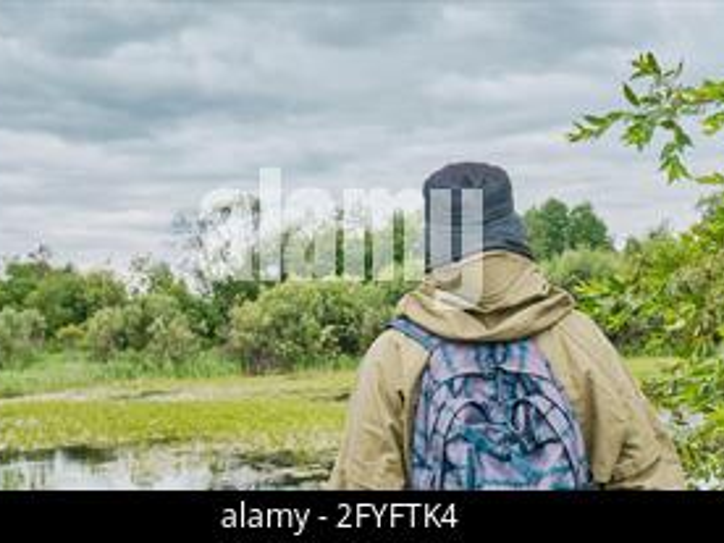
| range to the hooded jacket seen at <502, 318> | 3.89 m |
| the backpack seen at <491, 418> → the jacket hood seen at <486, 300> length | 0.22 m |
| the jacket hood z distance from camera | 3.88 m |
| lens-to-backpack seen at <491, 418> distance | 3.87 m |
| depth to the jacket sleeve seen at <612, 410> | 3.91 m |
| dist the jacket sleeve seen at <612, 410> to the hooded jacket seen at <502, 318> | 0.28 m |
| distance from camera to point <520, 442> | 3.86 m |
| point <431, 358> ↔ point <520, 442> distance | 0.23 m |
